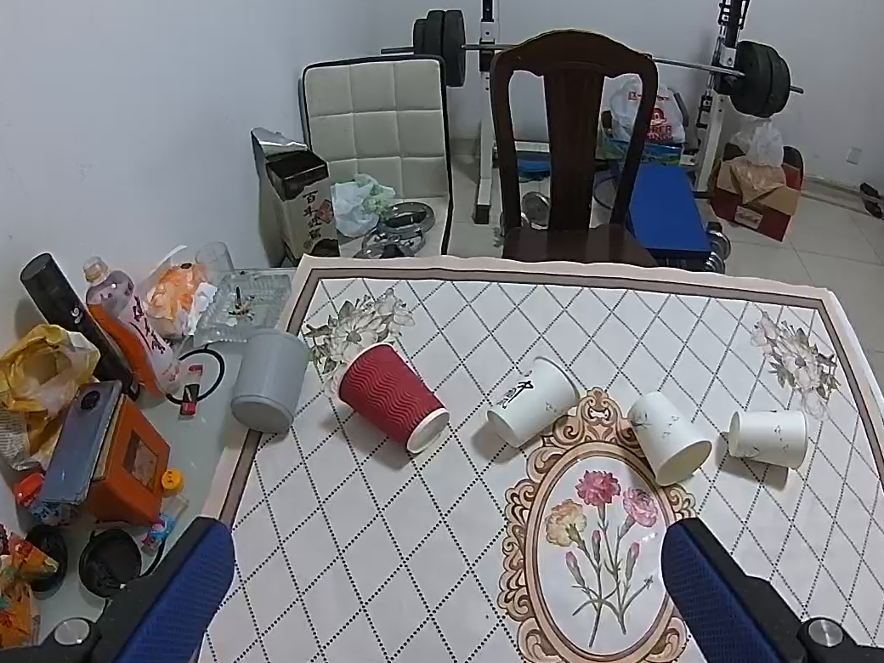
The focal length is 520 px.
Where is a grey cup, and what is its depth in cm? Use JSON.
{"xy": [269, 382], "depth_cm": 57.0}
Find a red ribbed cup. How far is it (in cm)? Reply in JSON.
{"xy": [391, 395], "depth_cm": 55.3}
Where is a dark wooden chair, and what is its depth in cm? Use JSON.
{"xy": [572, 149], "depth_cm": 119.7}
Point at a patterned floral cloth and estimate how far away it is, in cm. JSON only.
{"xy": [406, 608], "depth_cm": 47.1}
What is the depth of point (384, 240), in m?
1.31
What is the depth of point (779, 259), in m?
1.86
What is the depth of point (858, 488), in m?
0.49
